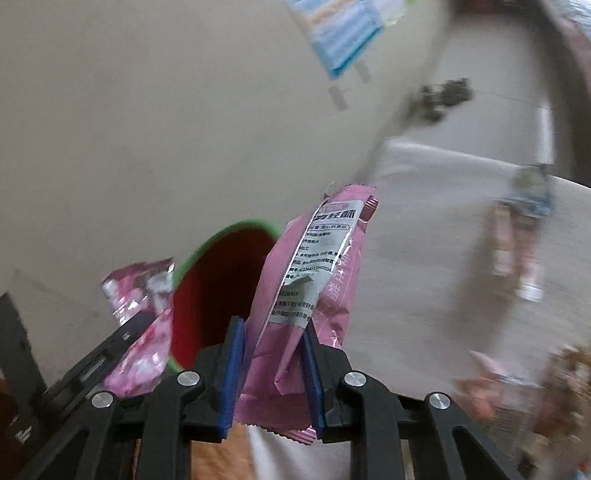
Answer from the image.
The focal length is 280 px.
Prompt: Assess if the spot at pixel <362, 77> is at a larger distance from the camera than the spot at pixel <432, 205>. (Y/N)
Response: Y

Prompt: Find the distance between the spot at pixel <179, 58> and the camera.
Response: Roughly 39.7 cm.

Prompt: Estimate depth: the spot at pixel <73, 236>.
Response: 36.3 cm from the camera.

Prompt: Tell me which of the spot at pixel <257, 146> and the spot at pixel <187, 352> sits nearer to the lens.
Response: The spot at pixel <187, 352> is closer.

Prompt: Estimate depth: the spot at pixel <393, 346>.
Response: The spot at pixel <393, 346> sits about 26.4 cm away.

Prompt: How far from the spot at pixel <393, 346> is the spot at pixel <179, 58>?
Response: They're about 54.6 cm apart.

